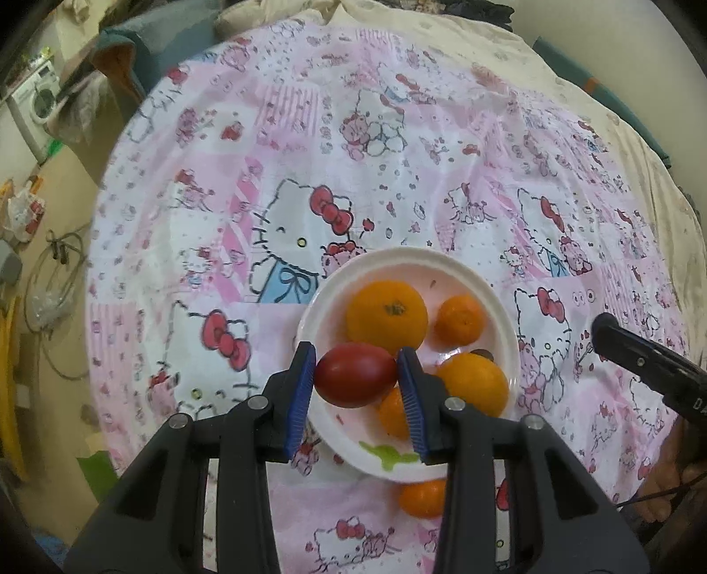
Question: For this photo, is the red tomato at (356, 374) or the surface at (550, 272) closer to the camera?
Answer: red tomato at (356, 374)

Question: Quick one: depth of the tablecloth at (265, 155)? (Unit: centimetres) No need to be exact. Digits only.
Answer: 27

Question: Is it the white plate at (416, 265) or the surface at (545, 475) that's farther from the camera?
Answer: white plate at (416, 265)

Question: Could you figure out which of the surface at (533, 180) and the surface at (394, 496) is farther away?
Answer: surface at (533, 180)

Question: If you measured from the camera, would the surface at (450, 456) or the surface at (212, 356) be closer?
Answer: surface at (450, 456)

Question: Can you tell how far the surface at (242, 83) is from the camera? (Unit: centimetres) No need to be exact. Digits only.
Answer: 28

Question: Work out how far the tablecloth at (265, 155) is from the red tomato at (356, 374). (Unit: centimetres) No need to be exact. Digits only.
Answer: 27

